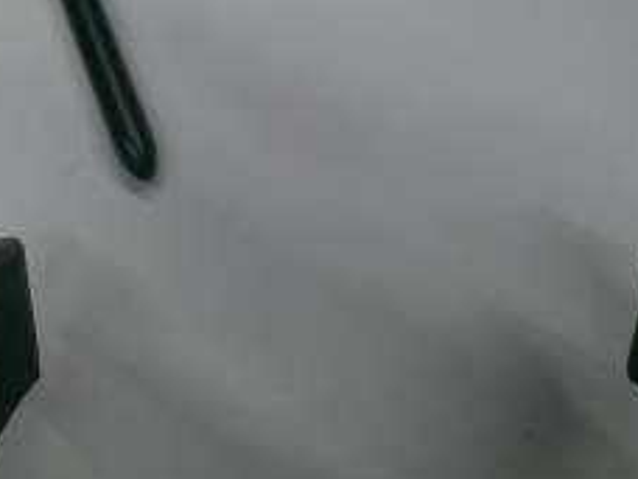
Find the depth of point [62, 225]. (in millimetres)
106 millimetres

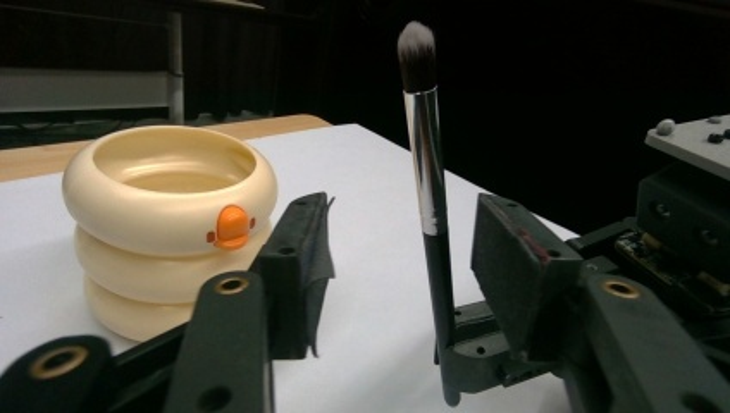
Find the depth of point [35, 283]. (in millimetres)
228 millimetres

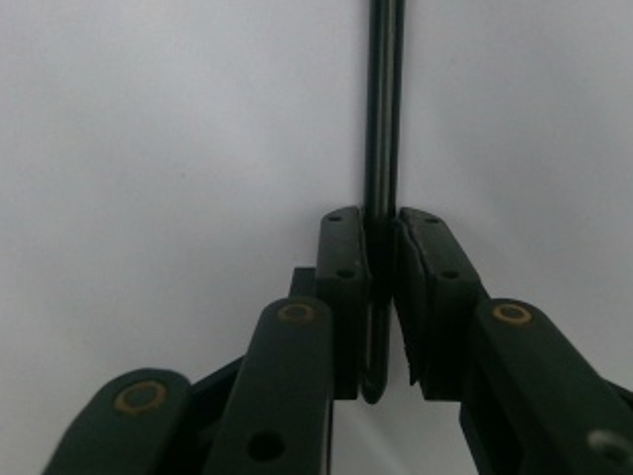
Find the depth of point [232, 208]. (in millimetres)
107 millimetres

